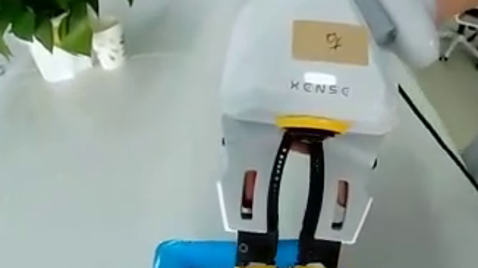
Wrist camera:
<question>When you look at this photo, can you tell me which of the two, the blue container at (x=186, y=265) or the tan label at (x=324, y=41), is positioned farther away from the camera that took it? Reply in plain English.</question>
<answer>Of the blue container at (x=186, y=265) and the tan label at (x=324, y=41), the more distant from the viewpoint is the blue container.</answer>
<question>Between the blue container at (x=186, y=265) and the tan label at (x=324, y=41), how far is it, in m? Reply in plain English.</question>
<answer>The estimated distance from the blue container at (x=186, y=265) to the tan label at (x=324, y=41) is 0.213m.</answer>
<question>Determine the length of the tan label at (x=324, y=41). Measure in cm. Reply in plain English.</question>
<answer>At full length, the tan label at (x=324, y=41) measures close to 2.5cm.</answer>
